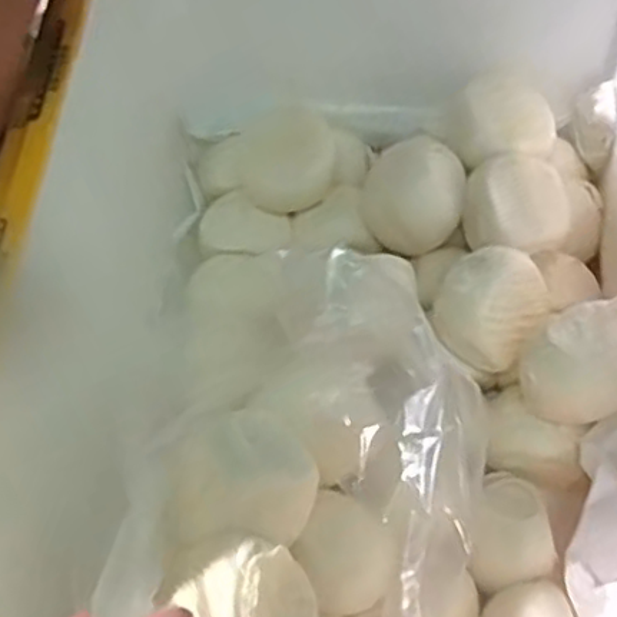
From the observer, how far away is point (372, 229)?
72.4cm

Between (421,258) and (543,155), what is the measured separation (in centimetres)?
12.6

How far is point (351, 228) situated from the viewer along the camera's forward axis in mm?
729

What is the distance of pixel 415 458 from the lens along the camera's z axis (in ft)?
1.528

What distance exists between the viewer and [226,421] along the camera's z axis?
1.570ft

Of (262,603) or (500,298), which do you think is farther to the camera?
(500,298)

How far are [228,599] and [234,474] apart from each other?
73 millimetres

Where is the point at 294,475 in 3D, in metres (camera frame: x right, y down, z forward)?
(-0.008, 0.098, 0.480)

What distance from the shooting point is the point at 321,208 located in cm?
73.8

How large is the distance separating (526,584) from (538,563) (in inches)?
0.70

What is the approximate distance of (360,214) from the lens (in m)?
0.726

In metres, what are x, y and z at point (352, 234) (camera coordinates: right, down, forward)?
(0.040, -0.061, 0.728)

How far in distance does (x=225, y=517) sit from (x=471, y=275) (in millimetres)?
256

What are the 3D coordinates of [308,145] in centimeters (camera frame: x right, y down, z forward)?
(0.2, -13.0, 71.0)

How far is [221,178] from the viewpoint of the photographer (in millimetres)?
763

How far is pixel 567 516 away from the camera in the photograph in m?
0.612

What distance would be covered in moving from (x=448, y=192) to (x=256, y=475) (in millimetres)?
318

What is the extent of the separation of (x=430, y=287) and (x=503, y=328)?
3.18 inches

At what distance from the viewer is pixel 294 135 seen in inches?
27.80
